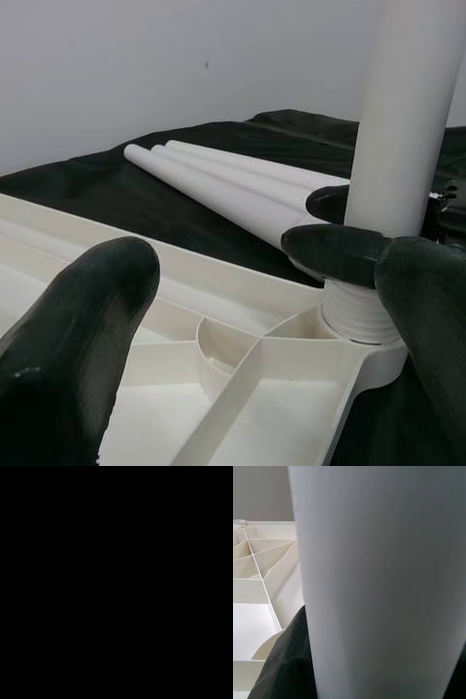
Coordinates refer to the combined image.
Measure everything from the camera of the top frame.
straight-line distance the leg at pixel <412, 107> to pixel <199, 358> (cm): 15.8
Distance (pixel <44, 211>, pixel <26, 322>) (cm): 31.0
pixel <279, 350> to pixel <376, 225> dist (cm): 8.0
point-to-point distance pixel <68, 292>–pixel <423, 25> (cm): 15.4
farther item, the leg at pixel <412, 107> vs pixel <44, 211>: pixel <44, 211>
depth at pixel <279, 350> (cm): 20.3
pixel <423, 25> camera depth (cm): 14.5
